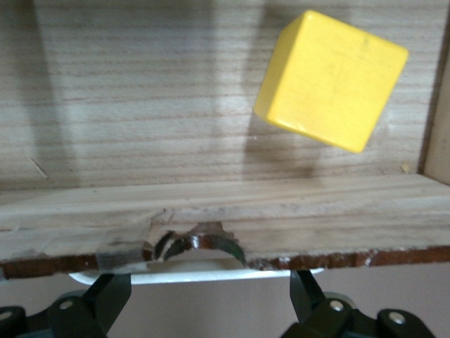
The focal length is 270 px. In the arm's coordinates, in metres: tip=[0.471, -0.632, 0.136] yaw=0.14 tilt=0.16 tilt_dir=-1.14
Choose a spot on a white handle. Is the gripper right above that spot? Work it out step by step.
White handle: pixel (197, 276)
Going straight down, the gripper lands at: (210, 274)
Gap right in the image ≈ -0.008 m
Gap up in the image ≈ -0.001 m
Image right, in the arm's axes = (cos(yaw), sin(yaw)) = (cos(0.14), sin(0.14)) = (0.990, 0.140)
Image up, in the arm's axes = (-sin(yaw), cos(yaw)) = (-0.140, 0.990)
Move = gap right × image right + gap up × image up = -0.008 × (0.990, 0.140) + (-0.001) × (-0.140, 0.990) = (-0.008, -0.002) m
New position = tip + move = (0.471, -0.632) + (-0.008, -0.002) = (0.463, -0.634) m
Length of the move = √((-0.008)² + (-0.002)²) = 0.008 m
Lined up (within 0.02 m)? 0.008 < 0.02, so yes
